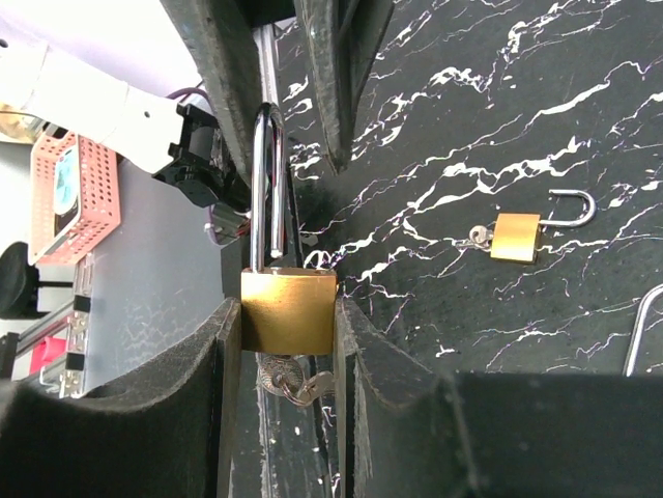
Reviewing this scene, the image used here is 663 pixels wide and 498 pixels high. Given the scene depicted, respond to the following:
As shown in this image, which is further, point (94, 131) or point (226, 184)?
point (226, 184)

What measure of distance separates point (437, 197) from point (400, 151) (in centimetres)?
7.2

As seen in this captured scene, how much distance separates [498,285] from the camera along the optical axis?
354 mm

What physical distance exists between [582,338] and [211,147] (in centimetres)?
37.9

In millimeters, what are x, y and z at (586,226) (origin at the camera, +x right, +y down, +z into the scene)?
(182, -16, 327)

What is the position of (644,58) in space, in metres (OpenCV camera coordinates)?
(0.229, -0.139, 0.336)

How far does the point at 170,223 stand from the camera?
2.310ft

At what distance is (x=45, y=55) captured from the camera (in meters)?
0.365

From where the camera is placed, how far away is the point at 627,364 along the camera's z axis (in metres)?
0.286

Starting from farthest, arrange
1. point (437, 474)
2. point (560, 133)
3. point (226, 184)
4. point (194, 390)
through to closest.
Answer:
point (226, 184) → point (560, 133) → point (194, 390) → point (437, 474)

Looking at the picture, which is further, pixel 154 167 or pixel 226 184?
pixel 226 184

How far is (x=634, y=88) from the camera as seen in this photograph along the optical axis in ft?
1.098

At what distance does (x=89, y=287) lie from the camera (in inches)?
32.64

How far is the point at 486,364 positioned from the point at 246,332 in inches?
10.99

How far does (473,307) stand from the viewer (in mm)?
360

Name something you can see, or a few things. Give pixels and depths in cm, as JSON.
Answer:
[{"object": "padlock", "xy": [287, 308], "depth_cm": 13.8}]

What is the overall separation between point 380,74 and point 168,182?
263mm

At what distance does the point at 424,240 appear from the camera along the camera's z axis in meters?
0.407
